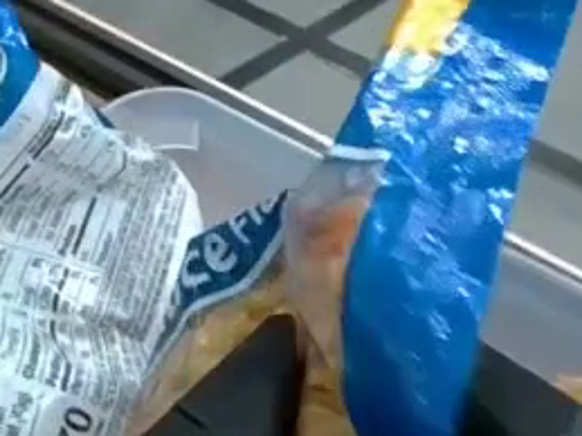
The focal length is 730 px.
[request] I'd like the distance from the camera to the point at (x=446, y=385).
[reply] 7.4 centimetres
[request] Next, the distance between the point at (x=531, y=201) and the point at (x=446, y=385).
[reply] 153.7 centimetres
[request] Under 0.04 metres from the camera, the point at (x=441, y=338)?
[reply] no
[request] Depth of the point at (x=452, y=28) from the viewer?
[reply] 9.2 centimetres
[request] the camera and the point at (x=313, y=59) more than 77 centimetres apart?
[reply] yes
